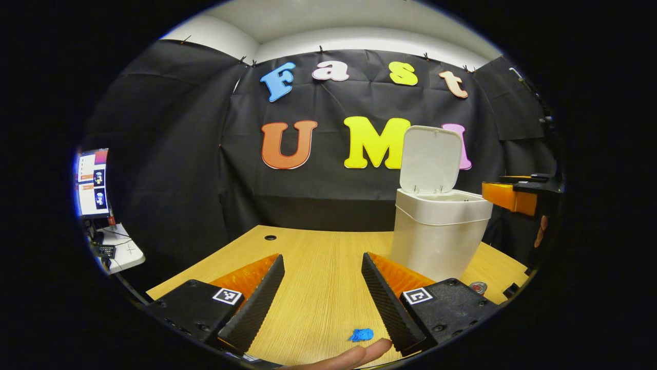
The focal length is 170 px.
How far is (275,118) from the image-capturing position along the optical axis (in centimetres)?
72.9

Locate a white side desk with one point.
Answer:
[120,249]

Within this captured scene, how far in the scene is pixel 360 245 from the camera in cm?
55.7

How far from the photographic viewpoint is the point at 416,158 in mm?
359

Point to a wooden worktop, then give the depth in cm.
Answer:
(318, 267), 41.9 cm

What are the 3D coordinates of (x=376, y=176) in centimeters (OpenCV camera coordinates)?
(21.8, -6.3, 69.2)

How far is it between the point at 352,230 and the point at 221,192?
67.4 cm

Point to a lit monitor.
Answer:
[93,182]

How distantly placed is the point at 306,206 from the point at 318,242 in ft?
0.66

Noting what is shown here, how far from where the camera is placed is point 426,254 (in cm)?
22.4

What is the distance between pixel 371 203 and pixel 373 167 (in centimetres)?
17.7

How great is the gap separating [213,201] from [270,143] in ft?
1.42

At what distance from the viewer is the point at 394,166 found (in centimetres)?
70.1

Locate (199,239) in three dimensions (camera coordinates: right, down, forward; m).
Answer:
(-0.613, 0.272, 0.579)

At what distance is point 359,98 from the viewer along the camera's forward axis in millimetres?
697

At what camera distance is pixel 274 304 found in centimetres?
25.3

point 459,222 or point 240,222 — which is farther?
point 240,222

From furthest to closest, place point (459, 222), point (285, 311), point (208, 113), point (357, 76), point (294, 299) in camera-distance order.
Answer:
point (357, 76)
point (208, 113)
point (294, 299)
point (285, 311)
point (459, 222)

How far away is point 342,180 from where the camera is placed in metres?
0.70

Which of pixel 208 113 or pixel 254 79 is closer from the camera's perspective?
pixel 208 113
